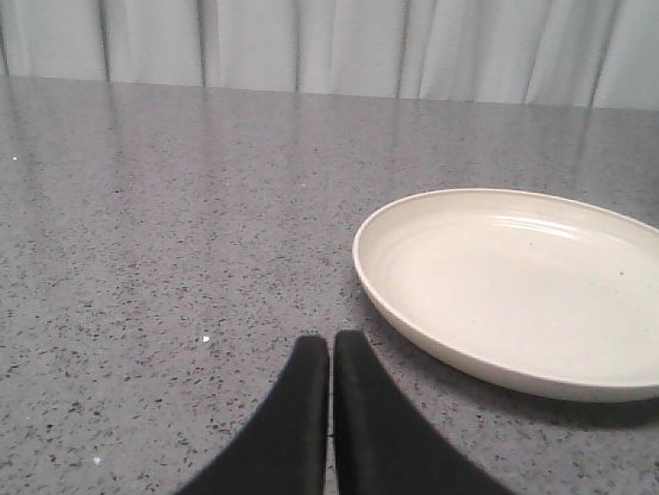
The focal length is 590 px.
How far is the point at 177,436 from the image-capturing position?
9.50 inches

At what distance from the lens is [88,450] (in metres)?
0.233

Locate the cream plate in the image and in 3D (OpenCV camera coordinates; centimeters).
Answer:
(545, 287), at (12.3, 2.3, 34.0)

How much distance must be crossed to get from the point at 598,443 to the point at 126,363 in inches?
8.16

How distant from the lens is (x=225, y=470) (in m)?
0.074

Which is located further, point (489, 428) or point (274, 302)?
point (274, 302)

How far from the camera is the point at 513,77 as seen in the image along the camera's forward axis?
0.738 m

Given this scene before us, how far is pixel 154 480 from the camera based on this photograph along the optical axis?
0.223m

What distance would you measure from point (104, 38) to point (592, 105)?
0.620 metres

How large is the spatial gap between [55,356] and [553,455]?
22.2 cm

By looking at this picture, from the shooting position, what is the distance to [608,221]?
37.8 centimetres

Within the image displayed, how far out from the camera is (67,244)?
375 mm

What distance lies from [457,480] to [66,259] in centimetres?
33.7

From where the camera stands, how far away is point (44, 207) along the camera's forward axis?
1.382 ft

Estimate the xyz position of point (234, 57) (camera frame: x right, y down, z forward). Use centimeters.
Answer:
(-11.8, -23.7, 73.3)

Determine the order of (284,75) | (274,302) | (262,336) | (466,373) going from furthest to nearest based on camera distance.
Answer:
(284,75) > (274,302) > (262,336) > (466,373)

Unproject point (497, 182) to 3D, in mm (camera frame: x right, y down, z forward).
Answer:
(141, -55, 498)

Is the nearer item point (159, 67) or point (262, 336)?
point (262, 336)
